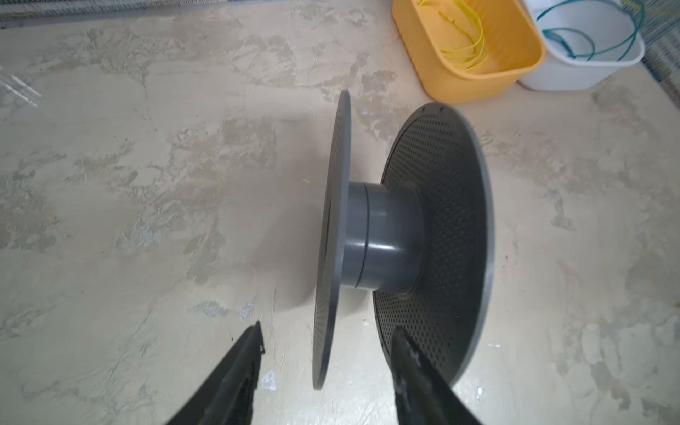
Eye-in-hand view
To line up with the grey spool at 407,231, the gripper should sidestep right.
best vertical move in the frame to get closer to the black perforated spool at 435,160: up
For the black perforated spool at 435,160 to end up where the grey spool at 407,231 is, the camera-frame move is 17 millimetres left, 43 millimetres down and 4 millimetres forward.
